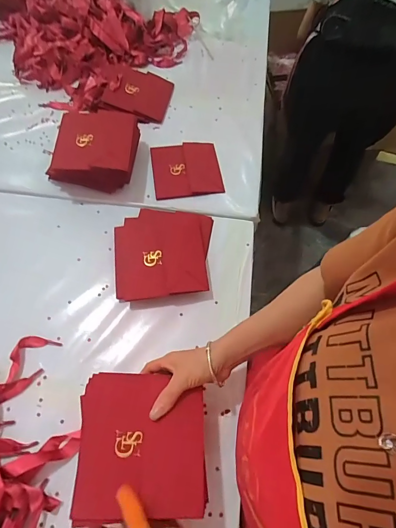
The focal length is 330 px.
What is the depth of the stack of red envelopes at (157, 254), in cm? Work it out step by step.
Opposite edges: (114, 245), (208, 245)
Real span ≈ 16.8 cm
Apparent span = 208 − 114 = 94 px
Depth = focal length × real span ÷ apparent span = 330 × 16.8 ÷ 94 = 59.0 cm
